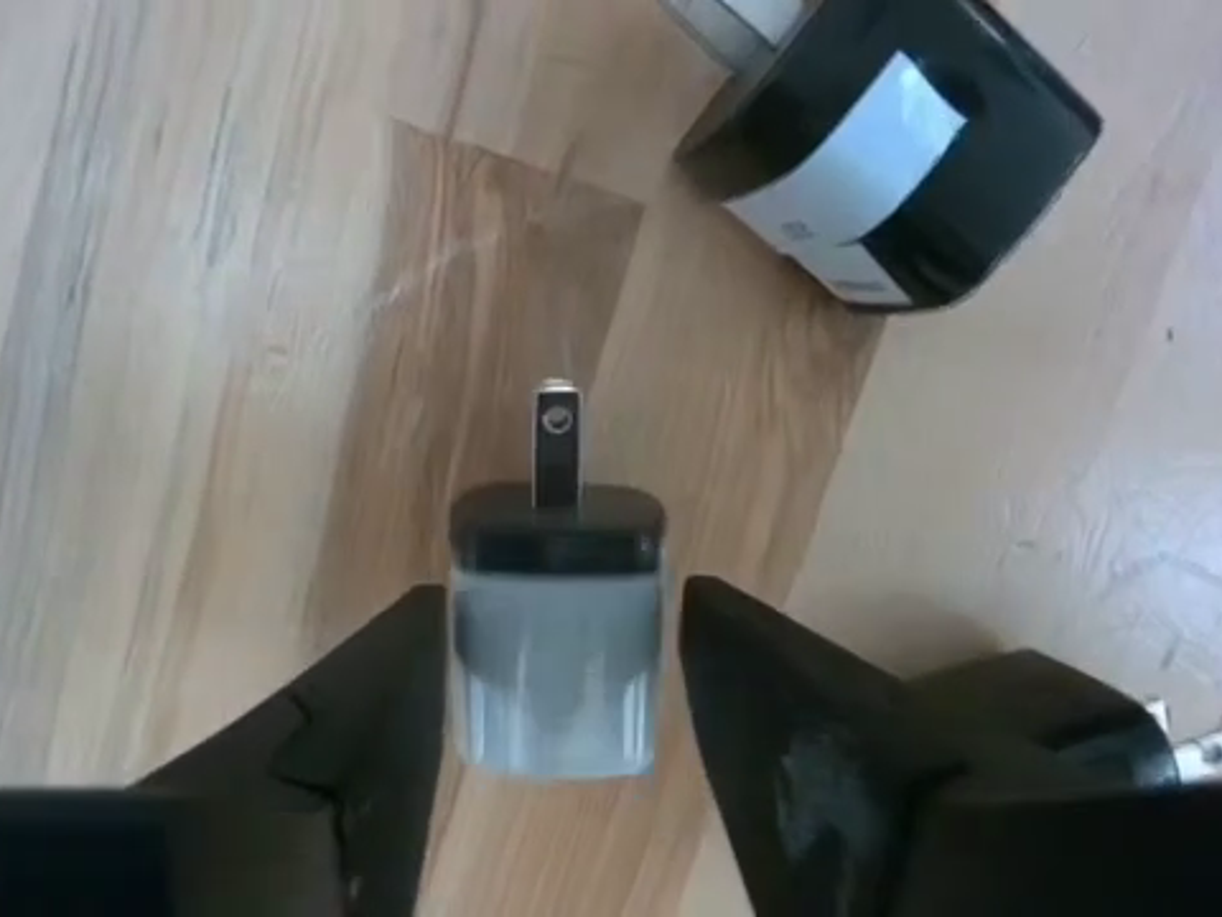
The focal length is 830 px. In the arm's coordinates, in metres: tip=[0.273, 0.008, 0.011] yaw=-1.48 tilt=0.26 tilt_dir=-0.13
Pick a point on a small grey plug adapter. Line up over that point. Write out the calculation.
Small grey plug adapter: pixel (556, 648)
Spot straight below the gripper: (572, 610)
Offset right in the picture ~ -0.003 m
Offset up in the picture ~ -0.003 m
Picture right, in the arm's axes = (cos(yaw), sin(yaw)) = (cos(-1.48), sin(-1.48)) = (0.091, -0.996)
Picture up, in the arm's axes = (-sin(yaw), cos(yaw)) = (0.996, 0.091)
Move = offset right * picture right + offset up * picture up = -0.003 * (0.091, -0.996) + (-0.003) * (0.996, 0.091) = (-0.003, 0.003) m
New position = tip + move = (0.273, 0.008) + (-0.003, 0.003) = (0.270, 0.011) m
Length of the move = sqrt((-0.003)**2 + 0.003**2) = 0.004 m
Lined up already (within 0.02 m)? 0.004 < 0.02, so yes
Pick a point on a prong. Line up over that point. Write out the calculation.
Prong: pixel (556, 444)
Spot straight below the gripper: (572, 610)
Offset right in the picture ~ -0.002 m
Offset up in the picture ~ 0.021 m
Picture right, in the arm's axes = (cos(yaw), sin(yaw)) = (cos(-1.48), sin(-1.48)) = (0.091, -0.996)
Picture up, in the arm's axes = (-sin(yaw), cos(yaw)) = (0.996, 0.091)
Move = offset right * picture right + offset up * picture up = -0.002 * (0.091, -0.996) + 0.021 * (0.996, 0.091) = (0.021, 0.004) m
New position = tip + move = (0.273, 0.008) + (0.021, 0.004) = (0.294, 0.012) m
Length of the move = sqrt(0.021**2 + 0.004**2) = 0.021 m
Lined up already (within 0.02 m)? 0.021 >= 0.02, so no
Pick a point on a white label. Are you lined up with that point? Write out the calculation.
White label: pixel (887, 138)
Spot straight below the gripper: (572, 610)
Offset right in the picture ~ 0.036 m
Offset up in the picture ~ 0.059 m
Picture right, in the arm's axes = (cos(yaw), sin(yaw)) = (cos(-1.48), sin(-1.48)) = (0.091, -0.996)
Picture up, in the arm's axes = (-sin(yaw), cos(yaw)) = (0.996, 0.091)
Move = offset right * picture right + offset up * picture up = 0.036 * (0.091, -0.996) + 0.059 * (0.996, 0.091) = (0.062, -0.030) m
New position = tip + move = (0.273, 0.008) + (0.062, -0.030) = (0.335, -0.022) m
Length of the move = sqrt(0.062**2 + (-0.030)**2) = 0.069 m
Lined up (within 0.02 m)? 0.069 >= 0.02, so no
